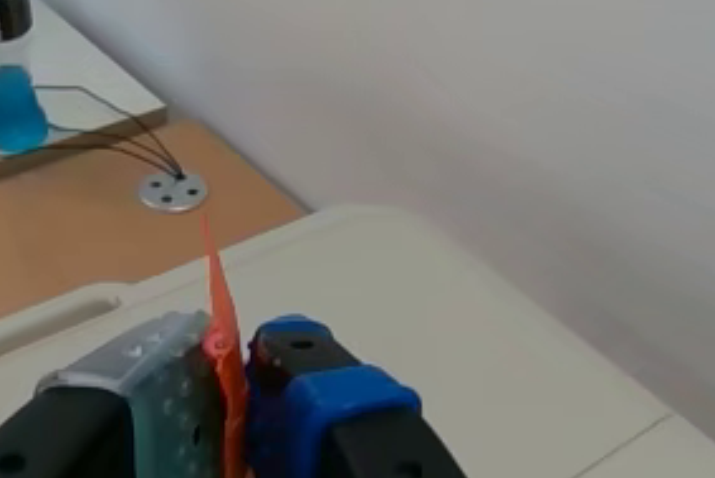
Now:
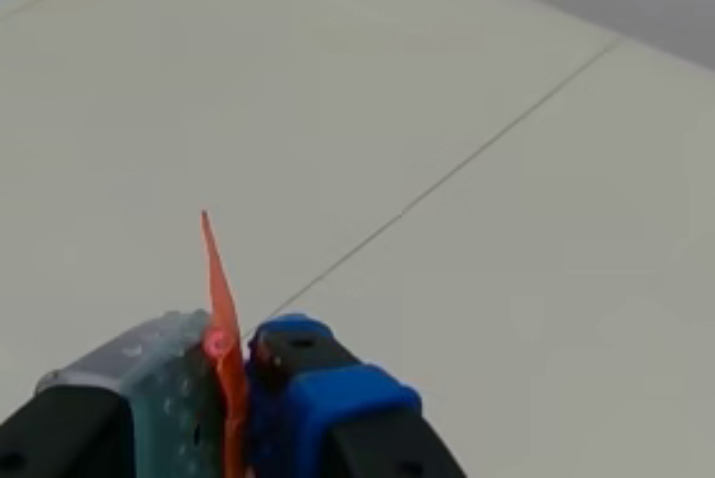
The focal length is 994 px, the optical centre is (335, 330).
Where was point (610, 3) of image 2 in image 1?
[677, 334]
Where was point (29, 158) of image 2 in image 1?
hidden
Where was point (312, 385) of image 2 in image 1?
on the gripper
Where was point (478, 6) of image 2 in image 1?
[559, 354]
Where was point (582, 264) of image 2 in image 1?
out of view
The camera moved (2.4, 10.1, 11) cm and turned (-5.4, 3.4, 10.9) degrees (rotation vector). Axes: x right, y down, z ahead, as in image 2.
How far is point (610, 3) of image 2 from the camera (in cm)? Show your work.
Same point in image 1: (677, 334)
Lens distortion: small
With the camera's turn undone = (677, 334) rotated by (5.4, -3.4, -10.9) degrees = (601, 183)
Parallax in y = 183 − 3 = 180 px
Pixels from centre = 183 − 330 = -147 px
Depth = (focal length × move down − pixels from centre × move ahead) / parallax = (994 × 10.1 − (-147) × 11) / 180 = (10039.4 − (-1617)) / 180 = 11656.4 / 180 = 64.8 cm
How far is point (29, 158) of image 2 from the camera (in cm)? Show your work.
Same point in image 1: hidden, so can't triangulate
Depth ≈ 43.6 cm
